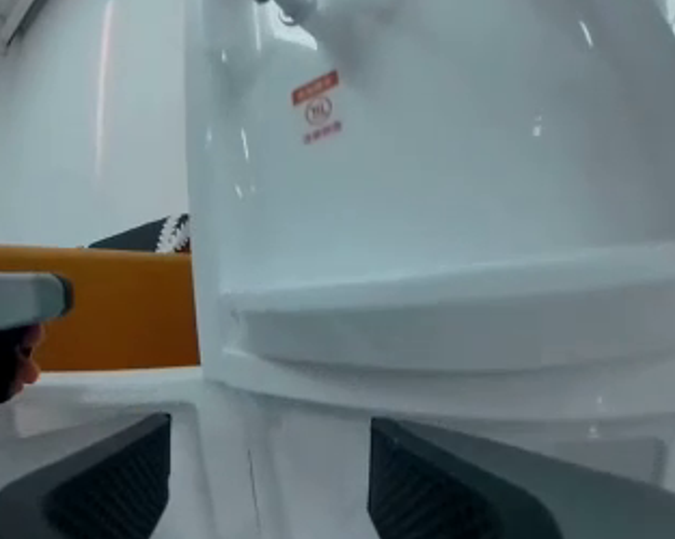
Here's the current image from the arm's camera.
Between pixel (x=337, y=348) and pixel (x=432, y=119), how far is it (mm)? Format: JSON
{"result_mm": 124}
Depth of pixel (x=432, y=119) from the viewer (mm)? Format: JSON
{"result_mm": 155}
Tell me the distance from the viewpoint to pixel (x=182, y=149). [mm] Format: JSON
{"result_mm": 753}
Okay, pixel (x=253, y=458) versus pixel (x=186, y=283): which one's closer to the camera? Format: JSON
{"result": "pixel (x=253, y=458)"}
Nearer to camera: pixel (x=337, y=348), or pixel (x=61, y=57)? Format: JSON
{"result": "pixel (x=337, y=348)"}
What is the distance between the camera and pixel (x=29, y=20) (mm)? Format: JSON
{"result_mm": 1462}
